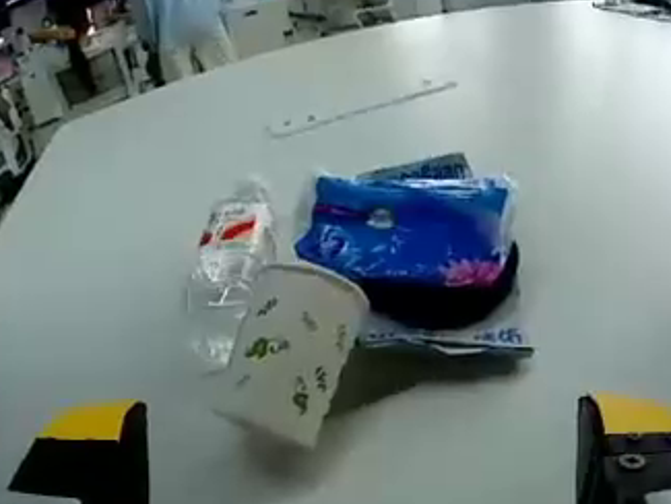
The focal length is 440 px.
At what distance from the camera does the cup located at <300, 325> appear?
0.195 metres from the camera.

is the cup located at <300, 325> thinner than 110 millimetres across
yes

